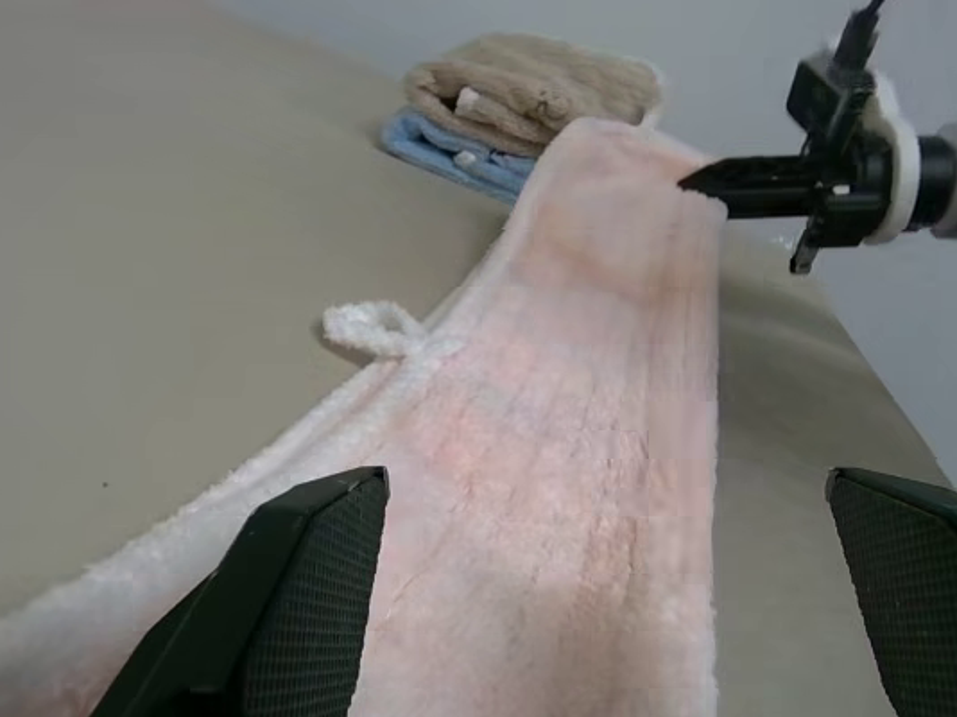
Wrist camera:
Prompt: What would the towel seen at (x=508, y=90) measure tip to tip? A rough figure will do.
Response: Around 15 centimetres long.

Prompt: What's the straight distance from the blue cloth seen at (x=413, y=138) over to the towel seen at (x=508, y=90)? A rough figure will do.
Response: Around 7 centimetres, point to point.

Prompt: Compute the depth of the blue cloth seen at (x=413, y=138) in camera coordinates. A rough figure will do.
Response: Somewhere near 44 centimetres.

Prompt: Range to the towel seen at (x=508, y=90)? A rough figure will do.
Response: 41 centimetres from the camera.

